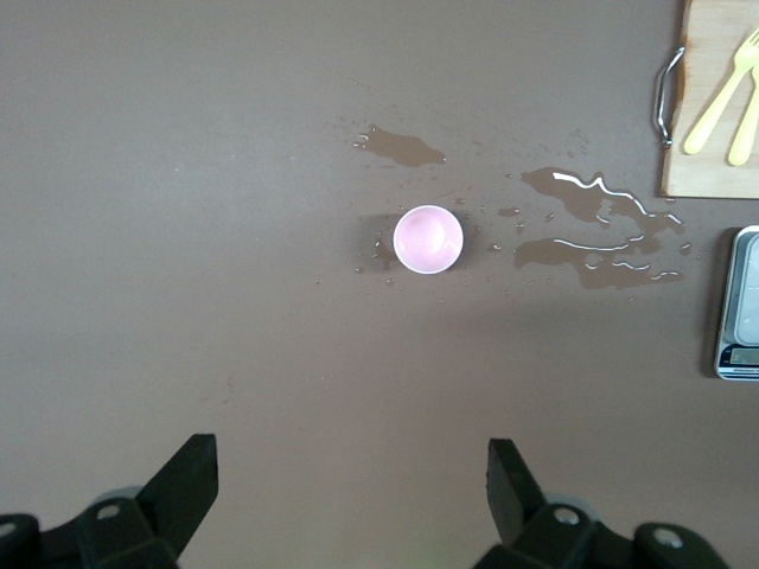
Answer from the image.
Before grasping the cup, should you move the gripper right? Reply YES or NO.
Answer:
YES
Vertical offset of the cup w.r.t. gripper axis, end-effector frame. In mm, please. Digits only. Use signs: + is down.
Answer:
-88
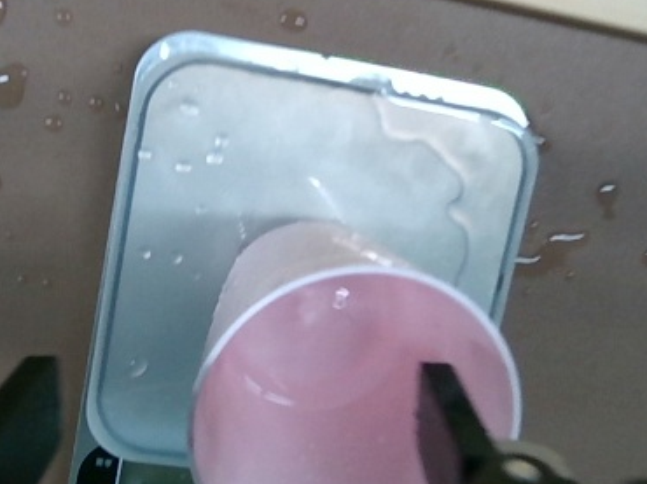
Before grasping the pink cup seen at (355,414), should you move the gripper right? Reply YES or NO.
Answer:
YES
Vertical offset of the pink cup seen at (355,414) w.r.t. gripper axis, end-effector frame. In mm, please. Digits only. Positive means down.
Answer:
26
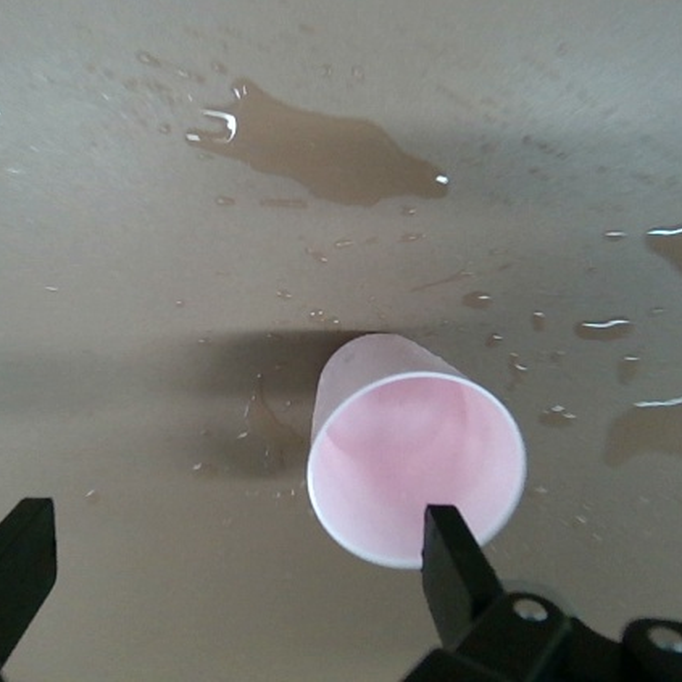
Before grasping the cup seen at (411,455), should you move the gripper right? Reply YES or NO.
Answer:
YES
